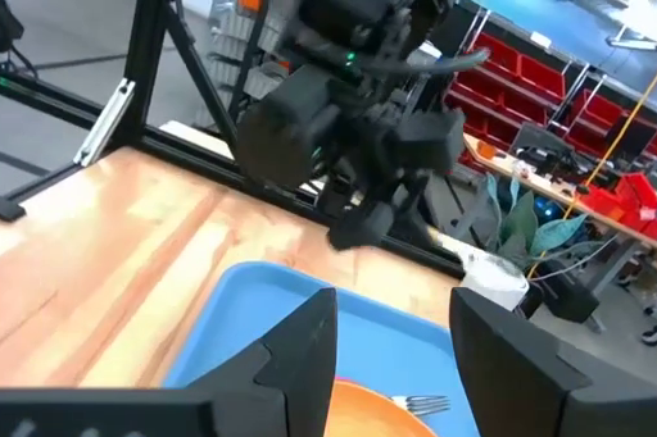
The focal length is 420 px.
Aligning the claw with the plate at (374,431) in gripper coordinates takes 0.009 meters right and 0.256 meters down.
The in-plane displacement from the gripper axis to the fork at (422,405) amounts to 0.064 meters right and 0.274 meters down.
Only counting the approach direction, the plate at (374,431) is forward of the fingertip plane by 0.204 meters.
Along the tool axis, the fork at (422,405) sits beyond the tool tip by 0.256 meters.
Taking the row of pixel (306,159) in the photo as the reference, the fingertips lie below it.
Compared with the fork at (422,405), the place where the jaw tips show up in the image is higher.
